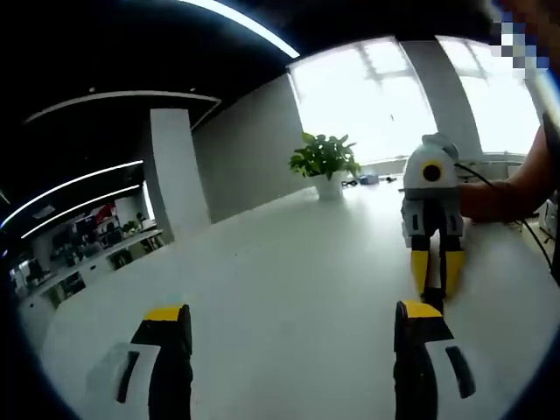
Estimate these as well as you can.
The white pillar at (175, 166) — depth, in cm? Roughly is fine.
217 centimeters
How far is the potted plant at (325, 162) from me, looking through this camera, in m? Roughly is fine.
0.85 meters
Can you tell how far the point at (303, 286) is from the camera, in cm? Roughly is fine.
24 centimeters
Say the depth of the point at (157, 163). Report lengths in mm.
1945 millimeters
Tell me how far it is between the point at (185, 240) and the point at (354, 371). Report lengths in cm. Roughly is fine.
86 centimeters
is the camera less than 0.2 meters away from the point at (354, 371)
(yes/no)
yes
